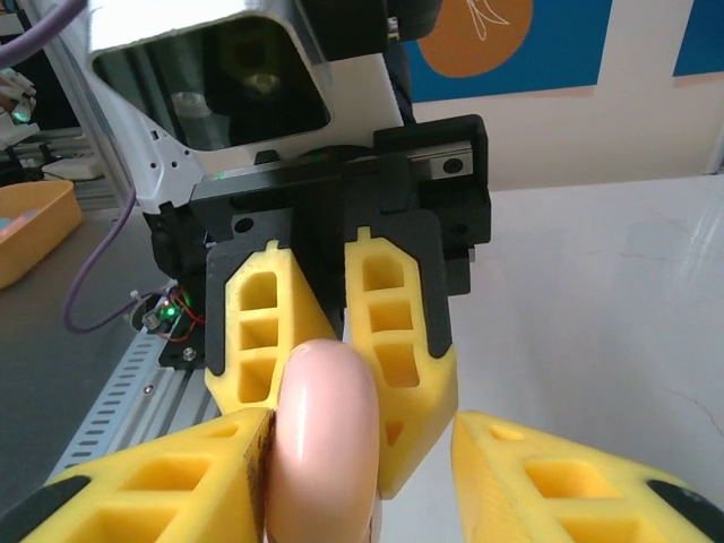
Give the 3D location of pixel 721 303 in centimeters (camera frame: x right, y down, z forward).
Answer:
(37.2, 3.3, 45.3)

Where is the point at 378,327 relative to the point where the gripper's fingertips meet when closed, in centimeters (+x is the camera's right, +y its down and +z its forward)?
(0.3, -1.9, 2.2)

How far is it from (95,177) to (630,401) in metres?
1.00

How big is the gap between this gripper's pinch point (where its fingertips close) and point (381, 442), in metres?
0.01

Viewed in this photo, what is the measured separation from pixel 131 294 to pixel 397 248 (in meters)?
0.52

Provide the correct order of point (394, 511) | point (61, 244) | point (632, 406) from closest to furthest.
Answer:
point (394, 511), point (632, 406), point (61, 244)

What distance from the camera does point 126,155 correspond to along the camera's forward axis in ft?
1.32

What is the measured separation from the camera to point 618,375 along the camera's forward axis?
1.292 feet

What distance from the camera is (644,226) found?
0.58m

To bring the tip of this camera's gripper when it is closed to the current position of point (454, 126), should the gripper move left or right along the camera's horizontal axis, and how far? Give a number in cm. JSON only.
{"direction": "right", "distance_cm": 2.7}

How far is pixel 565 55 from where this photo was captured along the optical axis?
2.119ft

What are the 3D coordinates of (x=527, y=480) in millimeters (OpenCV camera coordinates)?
(24, 30, 63)

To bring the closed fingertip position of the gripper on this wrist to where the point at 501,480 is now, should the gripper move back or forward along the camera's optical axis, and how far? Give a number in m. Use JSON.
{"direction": "back", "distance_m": 0.030}

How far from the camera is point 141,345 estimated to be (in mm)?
493

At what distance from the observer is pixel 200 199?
140 mm

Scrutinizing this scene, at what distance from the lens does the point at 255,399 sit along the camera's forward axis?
0.12 m

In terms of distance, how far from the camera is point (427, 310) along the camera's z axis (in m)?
0.11

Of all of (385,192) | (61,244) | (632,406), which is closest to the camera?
(385,192)

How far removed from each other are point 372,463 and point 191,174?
0.40 m

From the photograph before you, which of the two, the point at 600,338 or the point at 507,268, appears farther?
the point at 507,268

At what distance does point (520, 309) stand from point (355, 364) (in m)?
0.43

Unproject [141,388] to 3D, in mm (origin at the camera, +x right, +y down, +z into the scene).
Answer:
(-218, 117, 442)

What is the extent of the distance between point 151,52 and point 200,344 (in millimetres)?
426

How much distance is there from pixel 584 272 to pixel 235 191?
0.48 m

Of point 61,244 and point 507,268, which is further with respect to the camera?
point 61,244

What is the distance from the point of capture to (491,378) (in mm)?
406

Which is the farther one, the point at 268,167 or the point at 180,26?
the point at 268,167
